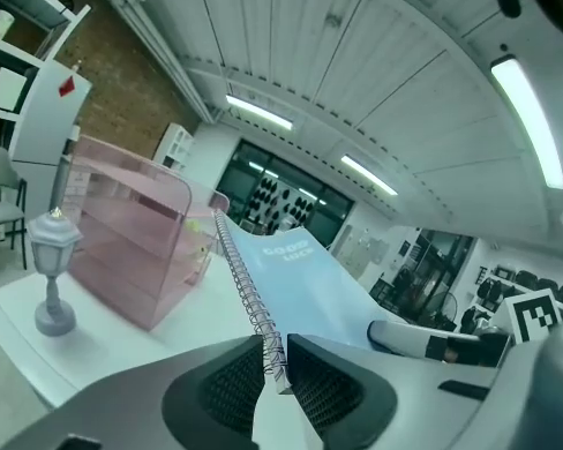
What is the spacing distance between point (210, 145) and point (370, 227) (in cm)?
474.2

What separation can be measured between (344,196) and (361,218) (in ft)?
2.523

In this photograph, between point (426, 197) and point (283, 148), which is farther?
point (283, 148)

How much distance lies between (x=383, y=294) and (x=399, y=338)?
18.406 ft

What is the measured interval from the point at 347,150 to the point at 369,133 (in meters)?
0.874

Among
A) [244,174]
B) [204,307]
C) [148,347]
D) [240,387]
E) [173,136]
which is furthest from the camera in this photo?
[244,174]

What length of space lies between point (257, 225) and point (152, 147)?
3.052 meters

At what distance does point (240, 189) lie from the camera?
4.548 metres

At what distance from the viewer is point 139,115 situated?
87.47 inches

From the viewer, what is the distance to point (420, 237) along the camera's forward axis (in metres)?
4.552

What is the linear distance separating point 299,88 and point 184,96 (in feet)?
8.151

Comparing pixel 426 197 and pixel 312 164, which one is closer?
pixel 426 197

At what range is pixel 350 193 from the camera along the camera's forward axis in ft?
14.904

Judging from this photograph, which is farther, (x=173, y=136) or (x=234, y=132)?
(x=234, y=132)

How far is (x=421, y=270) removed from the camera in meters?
4.532

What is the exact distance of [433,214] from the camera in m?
3.146

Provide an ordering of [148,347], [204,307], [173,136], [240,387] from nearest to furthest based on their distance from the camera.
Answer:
[240,387]
[148,347]
[204,307]
[173,136]

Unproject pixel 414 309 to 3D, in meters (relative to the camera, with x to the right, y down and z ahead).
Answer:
(4.390, 2.608, 4.500)

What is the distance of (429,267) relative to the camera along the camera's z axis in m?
4.552

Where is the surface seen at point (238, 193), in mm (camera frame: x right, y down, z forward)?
(-1134, -854, 4546)

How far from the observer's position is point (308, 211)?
15.525ft

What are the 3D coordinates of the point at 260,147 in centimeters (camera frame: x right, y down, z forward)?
(-54.7, -207.8, 449.7)

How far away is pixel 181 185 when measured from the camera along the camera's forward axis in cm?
23.2
